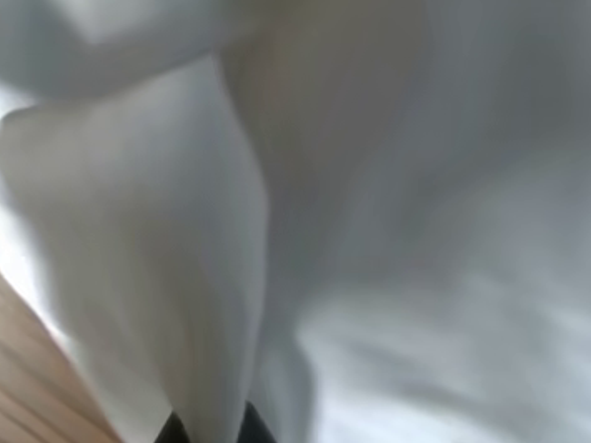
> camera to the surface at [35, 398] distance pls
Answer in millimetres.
118 mm.
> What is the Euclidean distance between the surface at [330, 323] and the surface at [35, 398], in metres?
0.070 m.
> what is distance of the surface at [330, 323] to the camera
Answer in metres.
0.117 m.
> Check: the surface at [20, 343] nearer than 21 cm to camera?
Yes.
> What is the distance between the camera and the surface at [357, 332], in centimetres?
11.9 cm.
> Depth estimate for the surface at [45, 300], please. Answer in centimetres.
10.9 cm.
